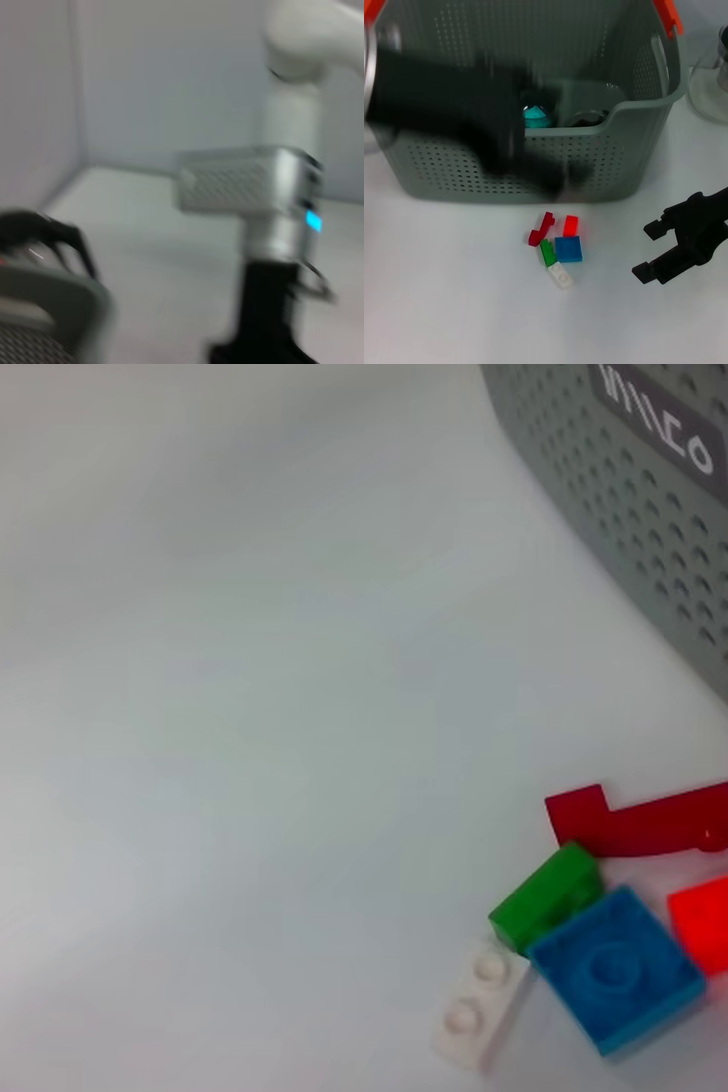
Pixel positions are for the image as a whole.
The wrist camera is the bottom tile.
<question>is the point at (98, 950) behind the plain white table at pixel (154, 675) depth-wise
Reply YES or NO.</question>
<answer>NO.</answer>
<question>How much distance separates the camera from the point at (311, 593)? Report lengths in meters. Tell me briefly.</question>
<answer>In camera coordinates, the point at (311, 593) has a depth of 0.408m.</answer>
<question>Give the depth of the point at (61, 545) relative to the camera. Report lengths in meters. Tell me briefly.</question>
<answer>The range from the camera to the point at (61, 545) is 0.473m.</answer>
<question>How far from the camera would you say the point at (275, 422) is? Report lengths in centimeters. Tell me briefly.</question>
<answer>The point at (275, 422) sits 47.2cm from the camera.</answer>
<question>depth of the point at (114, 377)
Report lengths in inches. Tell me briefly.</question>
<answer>The depth of the point at (114, 377) is 21.0in.</answer>
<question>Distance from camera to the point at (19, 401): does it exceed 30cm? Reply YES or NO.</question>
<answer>YES.</answer>
